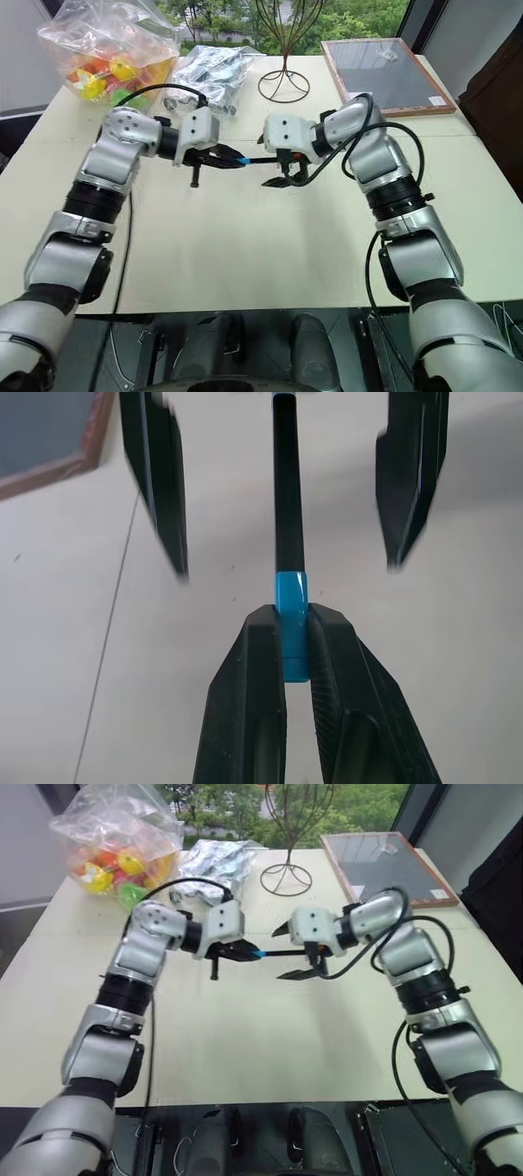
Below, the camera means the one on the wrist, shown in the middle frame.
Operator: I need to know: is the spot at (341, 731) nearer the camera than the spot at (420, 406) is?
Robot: yes
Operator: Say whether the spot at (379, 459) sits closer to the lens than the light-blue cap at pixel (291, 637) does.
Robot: no
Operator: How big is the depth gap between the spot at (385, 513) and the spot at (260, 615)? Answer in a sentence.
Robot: I'd say 22mm.
